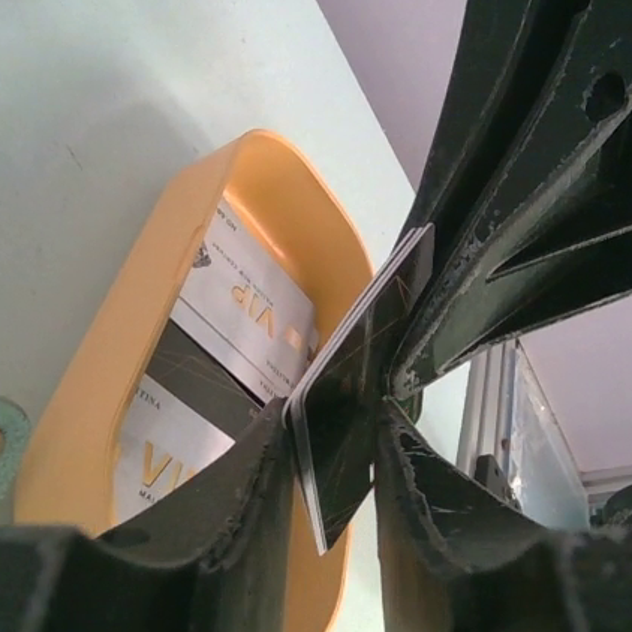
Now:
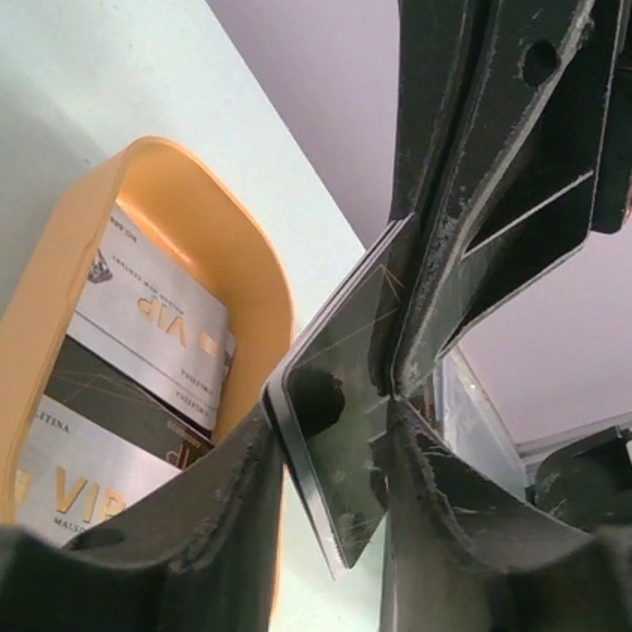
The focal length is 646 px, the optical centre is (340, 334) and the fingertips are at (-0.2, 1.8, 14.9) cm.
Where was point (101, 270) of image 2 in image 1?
[201, 255]
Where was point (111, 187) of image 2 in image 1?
[220, 177]
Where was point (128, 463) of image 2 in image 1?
[210, 445]
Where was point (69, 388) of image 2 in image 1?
[163, 367]
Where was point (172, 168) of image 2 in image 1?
[277, 162]
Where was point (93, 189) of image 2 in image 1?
[202, 177]
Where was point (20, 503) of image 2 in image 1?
[113, 474]
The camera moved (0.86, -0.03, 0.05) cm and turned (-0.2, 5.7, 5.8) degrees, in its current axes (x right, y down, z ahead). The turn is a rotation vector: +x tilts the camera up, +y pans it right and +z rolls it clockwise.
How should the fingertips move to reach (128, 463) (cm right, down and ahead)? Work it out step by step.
Match in image 1: (210, 445)
Lens distortion: small
With the camera's turn undone = (210, 445) rotated by (0.2, -5.7, -5.8) degrees = (154, 462)
Parallax in x = 154 - 128 = 26 px
Pixels from centre = 154 - 340 = -186 px
Depth = (focal length × move right - pixels from centre × move ahead) / parallax = (646 × 0.86 - (-186) × 0.05) / 26 = (555.56 - (-9.3)) / 26 = 564.86 / 26 = 21.7 cm
Right of the camera = (x - centre x) × depth / focal length = (128 - 340) × 21.7 / 646 = -7.1 cm
Down from the camera = (y - centre y) × depth / focal length = (463 - 334) × 21.7 / 646 = 4.3 cm
Offset = (right, down, depth) - fingertips = (-7.1, 4.3, 21.7) - (-0.2, 1.8, 14.9) = (-6.9, 2.5, 6.8) cm
Between the fingers? no
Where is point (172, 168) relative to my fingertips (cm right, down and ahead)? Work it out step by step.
Match in image 1: (277, 162)
Lens distortion: small
With the camera's turn undone = (277, 162) rotated by (0.2, -5.7, -5.8) degrees = (194, 167)
Parallax in x = 194 - 172 = 22 px
Pixels from centre = 194 - 340 = -146 px
Depth = (focal length × move right - pixels from centre × move ahead) / parallax = (646 × 0.86 - (-146) × 0.05) / 22 = (555.56 - (-7.3)) / 22 = 562.86 / 22 = 25.6 cm
Right of the camera = (x - centre x) × depth / focal length = (172 - 340) × 25.6 / 646 = -6.7 cm
Down from the camera = (y - centre y) × depth / focal length = (168 - 334) × 25.6 / 646 = -6.6 cm
Offset = (right, down, depth) - fingertips = (-6.7, -6.6, 25.6) - (-0.2, 1.8, 14.9) = (-6.5, -8.4, 10.7) cm
Between the fingers? no
